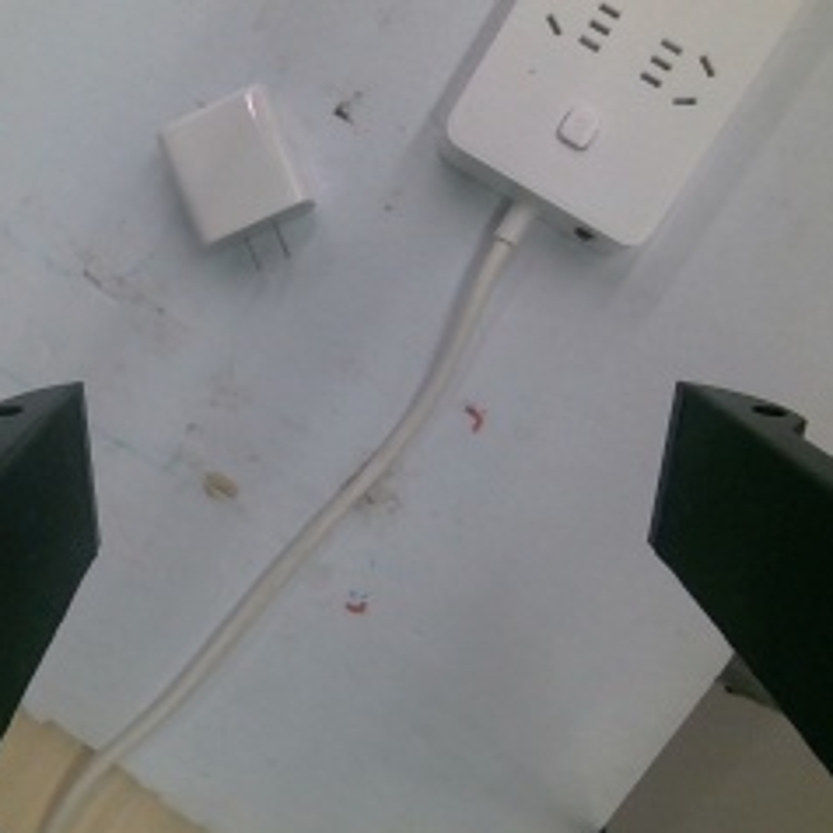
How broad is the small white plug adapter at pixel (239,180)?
1.7 inches
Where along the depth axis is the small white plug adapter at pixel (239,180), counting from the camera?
11.4 inches
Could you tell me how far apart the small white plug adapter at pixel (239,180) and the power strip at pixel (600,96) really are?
5.3 inches
